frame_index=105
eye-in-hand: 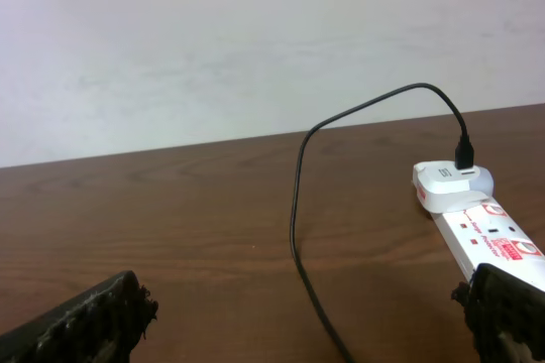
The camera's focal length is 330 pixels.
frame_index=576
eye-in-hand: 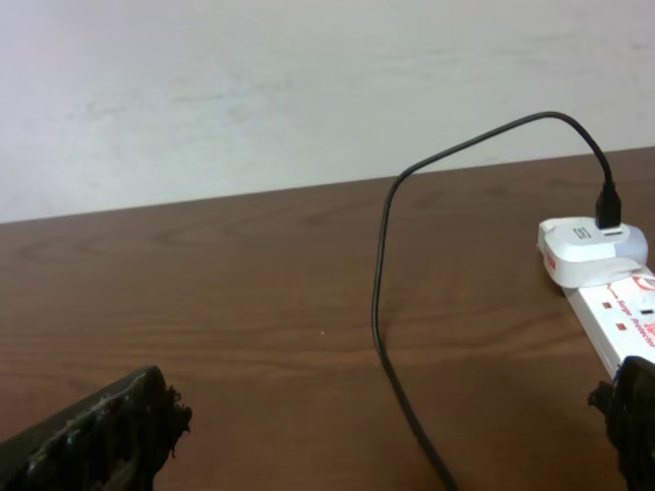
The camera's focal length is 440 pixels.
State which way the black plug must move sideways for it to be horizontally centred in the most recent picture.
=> left
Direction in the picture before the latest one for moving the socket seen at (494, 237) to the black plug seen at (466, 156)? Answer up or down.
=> up
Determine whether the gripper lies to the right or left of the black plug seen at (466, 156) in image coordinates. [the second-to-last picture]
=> left
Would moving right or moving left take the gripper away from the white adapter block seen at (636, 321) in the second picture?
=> left
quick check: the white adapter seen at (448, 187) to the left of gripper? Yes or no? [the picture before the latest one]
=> no
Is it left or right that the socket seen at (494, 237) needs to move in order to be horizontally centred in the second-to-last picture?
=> left
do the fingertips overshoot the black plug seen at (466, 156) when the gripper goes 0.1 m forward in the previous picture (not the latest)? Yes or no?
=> no
